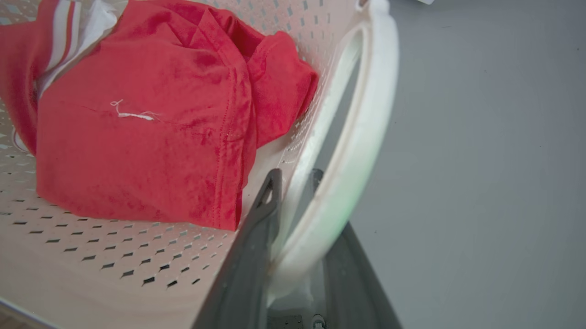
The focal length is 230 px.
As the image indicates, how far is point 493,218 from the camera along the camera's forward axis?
349 mm

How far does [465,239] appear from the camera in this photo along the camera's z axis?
0.343 m

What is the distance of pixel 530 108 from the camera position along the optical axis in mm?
434

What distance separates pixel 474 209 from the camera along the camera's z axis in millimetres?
346
